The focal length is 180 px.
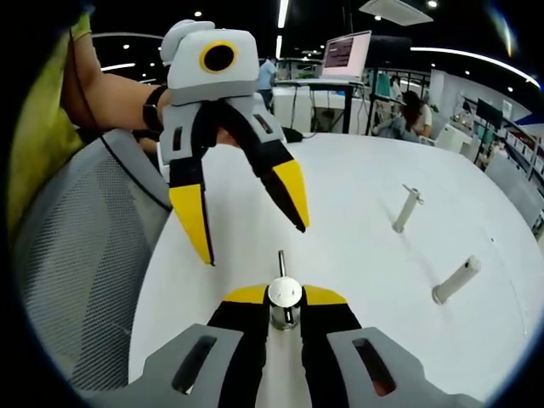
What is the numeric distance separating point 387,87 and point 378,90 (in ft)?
0.310

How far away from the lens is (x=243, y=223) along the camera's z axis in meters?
0.225

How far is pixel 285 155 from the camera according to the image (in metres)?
0.125

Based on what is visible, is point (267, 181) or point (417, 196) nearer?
point (267, 181)

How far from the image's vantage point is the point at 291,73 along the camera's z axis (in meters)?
3.866

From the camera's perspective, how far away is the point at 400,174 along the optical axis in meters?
0.327

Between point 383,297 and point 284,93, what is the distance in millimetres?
2002

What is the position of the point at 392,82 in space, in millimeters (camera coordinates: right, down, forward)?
(2301, -2568, 2499)

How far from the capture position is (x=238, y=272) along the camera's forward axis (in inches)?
6.72

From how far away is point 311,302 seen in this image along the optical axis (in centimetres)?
8.5

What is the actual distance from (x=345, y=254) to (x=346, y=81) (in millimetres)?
592

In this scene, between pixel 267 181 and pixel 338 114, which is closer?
pixel 267 181

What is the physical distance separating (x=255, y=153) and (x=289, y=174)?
2.9 centimetres

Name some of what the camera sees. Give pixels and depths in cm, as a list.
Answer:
- metal pin [285,299]: 9.6 cm

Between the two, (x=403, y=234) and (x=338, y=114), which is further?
(x=338, y=114)

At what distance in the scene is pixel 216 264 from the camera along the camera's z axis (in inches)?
6.96

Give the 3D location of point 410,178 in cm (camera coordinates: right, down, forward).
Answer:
(28.3, -6.3, 31.4)

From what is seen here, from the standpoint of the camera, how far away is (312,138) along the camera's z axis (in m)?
0.472
